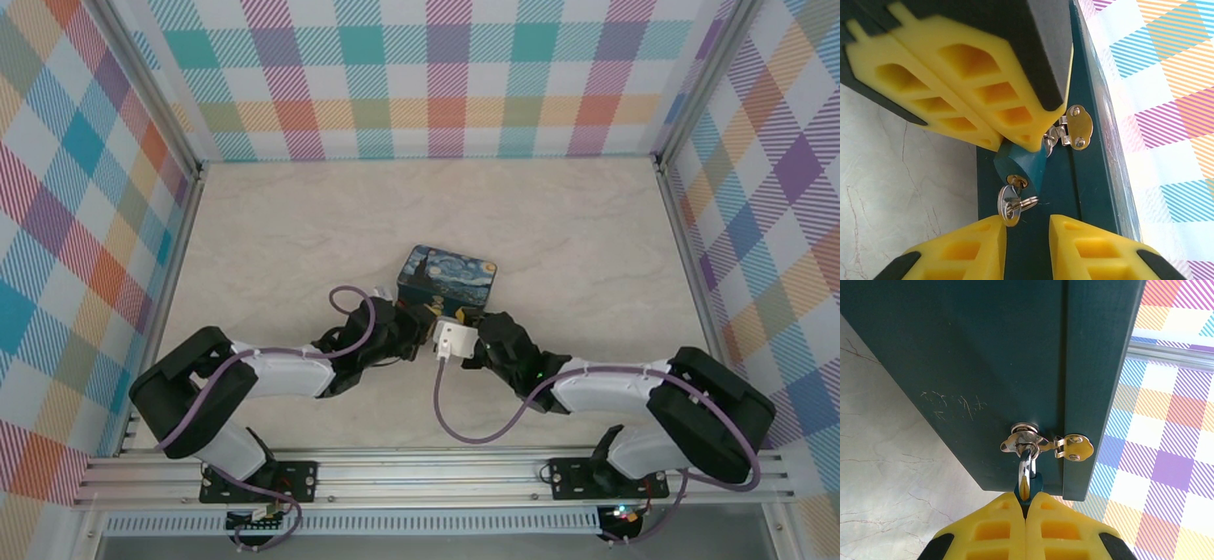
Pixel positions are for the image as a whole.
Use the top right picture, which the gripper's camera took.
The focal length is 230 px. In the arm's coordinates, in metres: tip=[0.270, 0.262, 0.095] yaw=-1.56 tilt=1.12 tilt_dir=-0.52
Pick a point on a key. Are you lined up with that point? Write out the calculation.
Key: at (1008, 203)
Where the gripper would land if it went straight down: (933, 234)
Offset right in the image: about -0.012 m, ignoring height (the point only appears right of the landing spot because of the viewpoint)
Offset up in the image: about 0.008 m
Image right, in the arm's axes = (cos(yaw), sin(yaw)) = (cos(-1.56), sin(-1.56)) = (0.011, -1.000)
Image up, in the arm's axes = (-sin(yaw), cos(yaw)) = (1.000, 0.011)
Move = offset right * image right + offset up * image up = -0.012 * (0.011, -1.000) + 0.008 * (1.000, 0.011) = (0.008, 0.012) m
Target = tip + move = (0.270, 0.262) + (0.008, 0.012) = (0.278, 0.274) m
Distance to move = sqrt(0.008^2 + 0.012^2) = 0.014 m
Lined up (within 0.02 m)? 0.014 < 0.02, so yes
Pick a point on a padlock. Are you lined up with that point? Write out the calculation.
Padlock: at (1022, 166)
Where the gripper would land if it went straight down: (933, 234)
Offset right in the image: about -0.014 m, ignoring height (the point only appears right of the landing spot because of the viewpoint)
Offset up in the image: about 0.020 m
Image right, in the arm's axes = (cos(yaw), sin(yaw)) = (cos(-1.56), sin(-1.56)) = (0.011, -1.000)
Image up, in the arm's axes = (-sin(yaw), cos(yaw)) = (1.000, 0.011)
Move = offset right * image right + offset up * image up = -0.014 * (0.011, -1.000) + 0.020 * (1.000, 0.011) = (0.020, 0.014) m
Target = tip + move = (0.270, 0.262) + (0.020, 0.014) = (0.290, 0.276) m
Distance to move = sqrt(0.020^2 + 0.014^2) = 0.024 m
Lined up (within 0.02 m)? 0.024 >= 0.02, so no
